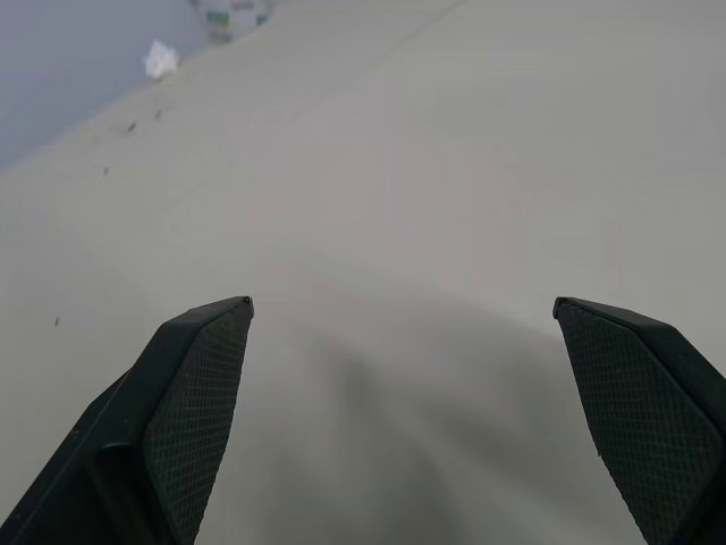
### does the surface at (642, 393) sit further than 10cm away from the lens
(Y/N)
N

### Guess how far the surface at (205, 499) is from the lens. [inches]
2.9in

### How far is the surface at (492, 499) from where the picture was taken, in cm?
10.0cm

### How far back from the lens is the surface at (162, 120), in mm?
416mm

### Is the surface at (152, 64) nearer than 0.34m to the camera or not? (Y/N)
N

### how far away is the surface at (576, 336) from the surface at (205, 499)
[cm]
7.7cm

